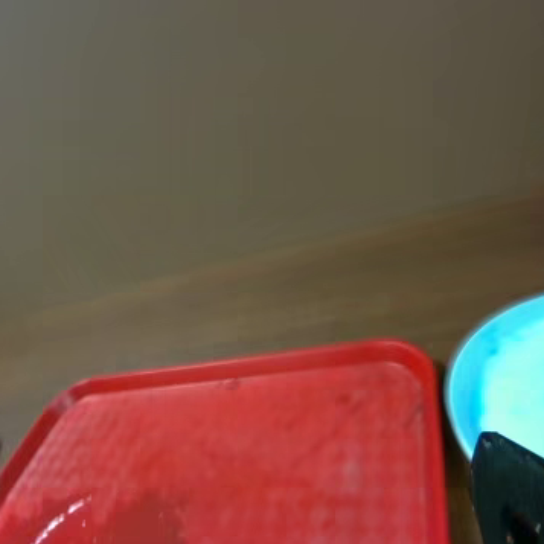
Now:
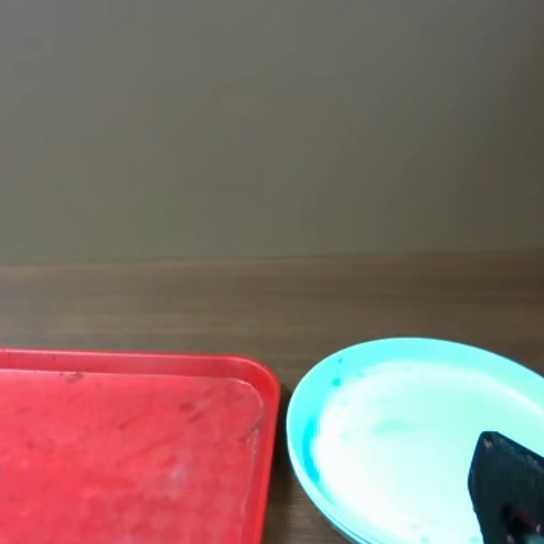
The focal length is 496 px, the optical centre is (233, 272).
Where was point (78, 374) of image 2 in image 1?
[235, 381]
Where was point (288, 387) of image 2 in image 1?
[442, 362]
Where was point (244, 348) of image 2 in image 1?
[386, 327]
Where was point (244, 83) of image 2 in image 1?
[325, 56]
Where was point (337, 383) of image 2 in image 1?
[494, 352]
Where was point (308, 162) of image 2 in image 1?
[411, 116]
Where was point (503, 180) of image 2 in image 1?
out of view
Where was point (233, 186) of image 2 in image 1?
[338, 161]
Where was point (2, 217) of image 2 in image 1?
[131, 242]
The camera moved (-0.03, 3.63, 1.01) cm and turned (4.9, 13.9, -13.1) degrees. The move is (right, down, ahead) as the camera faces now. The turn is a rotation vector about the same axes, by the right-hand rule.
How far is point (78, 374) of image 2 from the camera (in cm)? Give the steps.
Same point in image 1: (235, 381)
Lens distortion: small
With the camera's turn undone = (235, 381) rotated by (-4.9, -13.9, 13.1) degrees = (80, 414)
Shift in y = 414 - 374 = 40 px
Pixels from centre = 414 - 272 = 142 px
Depth = (focal length · move down - pixels from centre · move ahead) / shift = (496 · 3.63 - 142 · 1.01) / 40 = (1800.48 - 143.42) / 40 = 1657.06 / 40 = 41.4 cm
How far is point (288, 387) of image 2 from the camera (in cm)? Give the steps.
Same point in image 1: (442, 362)
Lens distortion: small
With the camera's turn undone = (442, 362) rotated by (-4.9, -13.9, 13.1) degrees = (286, 430)
Shift in y = 430 - 387 = 43 px
Pixels from centre = 430 - 272 = 158 px
Depth = (focal length · move down - pixels from centre · move ahead) / shift = (496 · 3.63 - 158 · 1.01) / 43 = (1800.48 - 159.58) / 43 = 1640.9 / 43 = 38.2 cm
